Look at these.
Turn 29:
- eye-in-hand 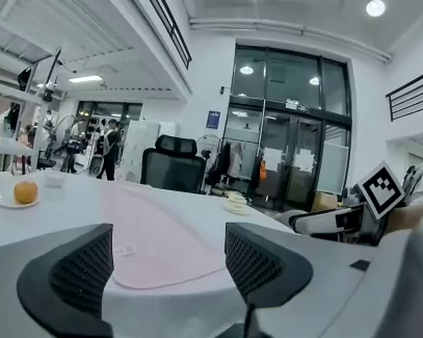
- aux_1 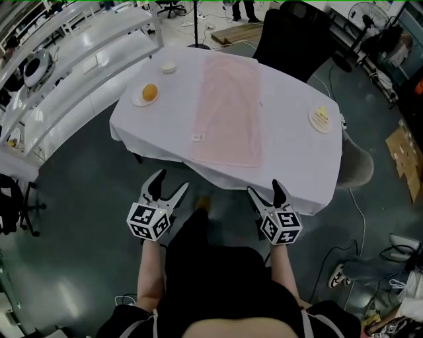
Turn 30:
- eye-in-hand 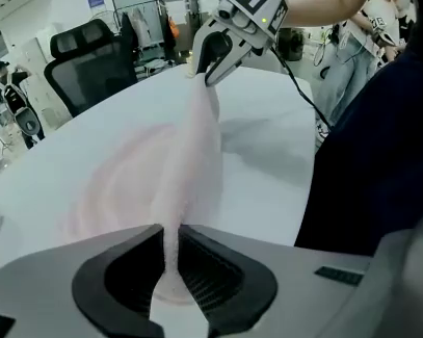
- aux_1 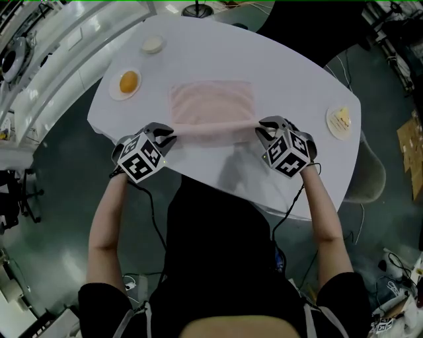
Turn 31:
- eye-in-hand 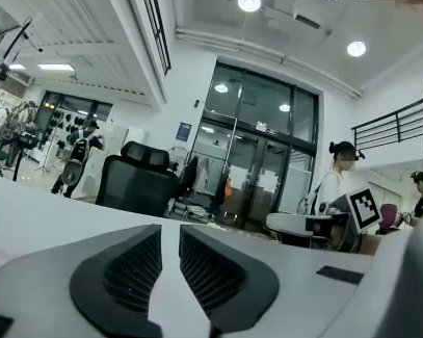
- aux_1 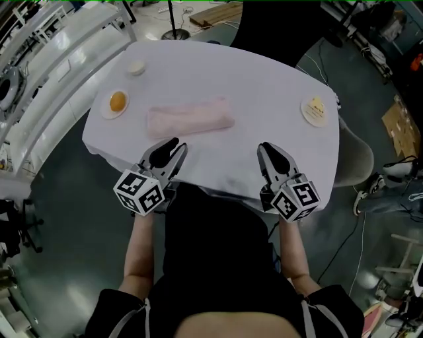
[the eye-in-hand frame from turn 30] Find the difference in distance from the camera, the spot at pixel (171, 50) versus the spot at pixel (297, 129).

2.6m.

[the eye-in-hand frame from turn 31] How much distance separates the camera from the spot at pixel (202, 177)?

3.7m.

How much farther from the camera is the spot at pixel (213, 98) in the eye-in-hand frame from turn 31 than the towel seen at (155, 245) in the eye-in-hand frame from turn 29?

3.9m.

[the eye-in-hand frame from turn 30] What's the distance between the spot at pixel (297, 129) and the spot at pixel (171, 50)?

3.9m.

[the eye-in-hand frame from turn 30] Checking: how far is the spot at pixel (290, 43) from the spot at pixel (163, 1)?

3.1m.

